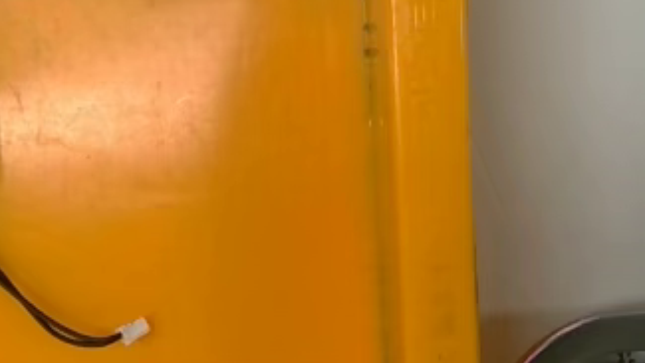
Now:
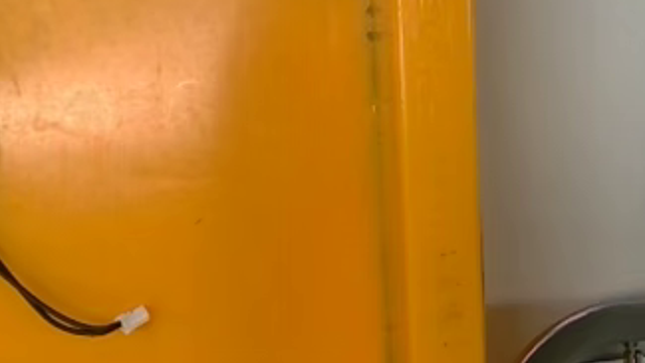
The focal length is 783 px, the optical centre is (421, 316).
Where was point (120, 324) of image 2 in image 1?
[120, 335]
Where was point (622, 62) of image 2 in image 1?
[614, 77]
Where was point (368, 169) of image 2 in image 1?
[364, 183]
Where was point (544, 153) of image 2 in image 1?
[538, 166]
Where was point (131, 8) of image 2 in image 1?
[132, 26]
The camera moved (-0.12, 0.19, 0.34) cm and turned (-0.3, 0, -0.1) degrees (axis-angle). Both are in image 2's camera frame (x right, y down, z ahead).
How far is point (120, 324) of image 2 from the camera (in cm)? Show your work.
Same point in image 1: (120, 335)
Lens distortion: small
With the camera's turn undone = (120, 335) rotated by (0.3, 0, 0.1) degrees = (120, 330)
Shift in y = 330 - 324 = 6 px, too small to triangulate
Estimated depth ~ 23.0 cm
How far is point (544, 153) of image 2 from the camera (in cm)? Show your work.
Same point in image 1: (538, 166)
Lens distortion: small
With the camera's turn undone = (538, 166) rotated by (0.3, 0, 0.1) degrees = (538, 162)
Shift in y = 162 - 153 = 9 px, too small to triangulate
Estimated depth ~ 22.7 cm
